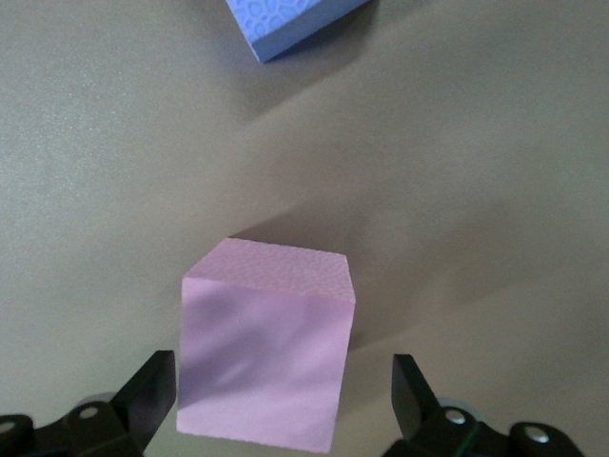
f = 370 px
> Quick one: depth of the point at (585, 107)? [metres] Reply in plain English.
From the lens, the point at (585, 107) is about 0.169 m away.
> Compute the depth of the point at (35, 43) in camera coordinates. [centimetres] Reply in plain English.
In camera coordinates, the point at (35, 43) has a depth of 14.8 cm.
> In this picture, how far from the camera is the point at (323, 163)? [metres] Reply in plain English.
From where the picture was taken, the point at (323, 163) is about 0.171 m away.
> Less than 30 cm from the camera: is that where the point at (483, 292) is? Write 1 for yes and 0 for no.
1
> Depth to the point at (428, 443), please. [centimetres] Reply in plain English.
From the lens, the point at (428, 443) is about 8.9 cm away.
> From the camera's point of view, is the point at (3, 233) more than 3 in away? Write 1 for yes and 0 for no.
1
